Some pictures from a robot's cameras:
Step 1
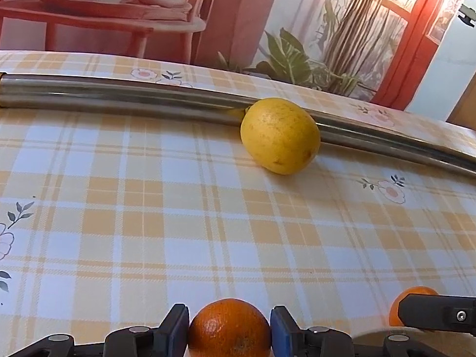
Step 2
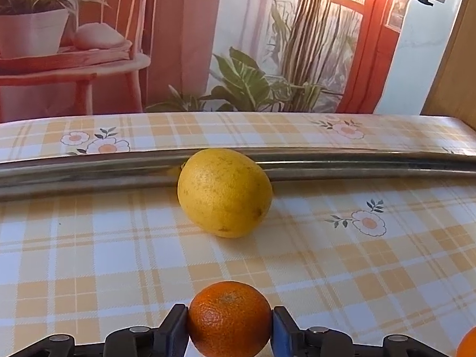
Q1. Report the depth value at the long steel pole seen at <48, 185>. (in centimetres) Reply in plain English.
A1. I'd say 23.6 cm.

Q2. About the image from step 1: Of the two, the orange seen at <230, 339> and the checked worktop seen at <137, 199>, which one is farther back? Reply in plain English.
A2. The farther one is the checked worktop.

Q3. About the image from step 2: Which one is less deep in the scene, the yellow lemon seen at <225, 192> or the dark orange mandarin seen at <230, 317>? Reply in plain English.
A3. Pretty sure it's the dark orange mandarin.

